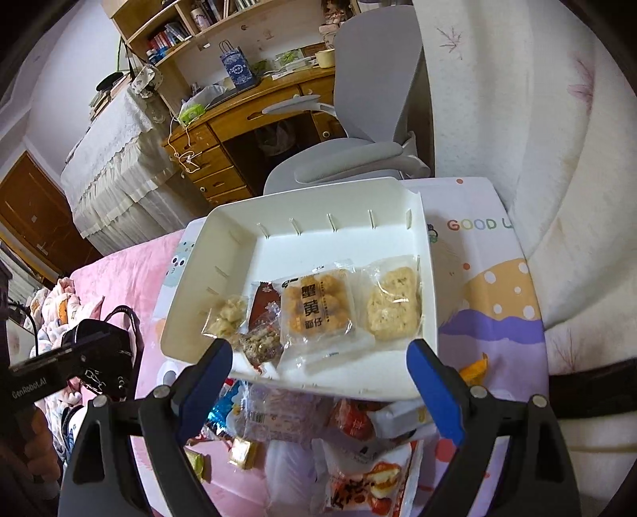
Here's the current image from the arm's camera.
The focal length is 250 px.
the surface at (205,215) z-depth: 1500 mm
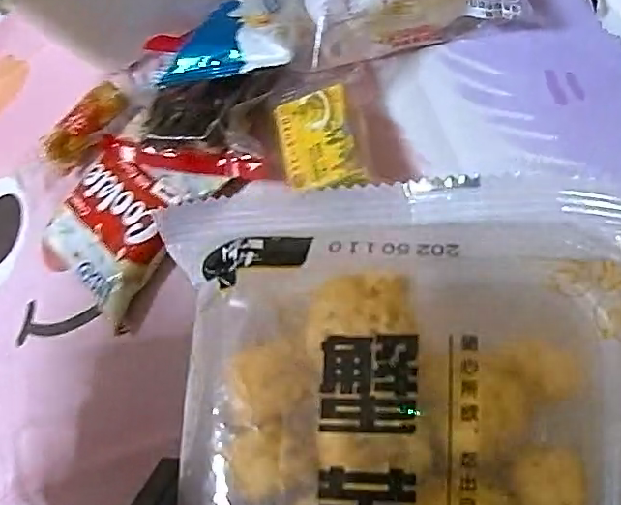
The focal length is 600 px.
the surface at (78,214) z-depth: 242 mm
